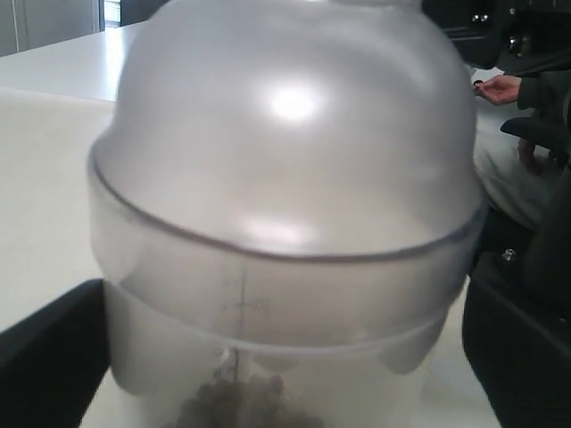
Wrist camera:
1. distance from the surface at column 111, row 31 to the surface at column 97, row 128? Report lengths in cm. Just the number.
83.4
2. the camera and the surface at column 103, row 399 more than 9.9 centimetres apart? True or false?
true
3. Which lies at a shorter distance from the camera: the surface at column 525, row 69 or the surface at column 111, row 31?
surface at column 525, row 69
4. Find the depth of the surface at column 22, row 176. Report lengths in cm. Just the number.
41.5
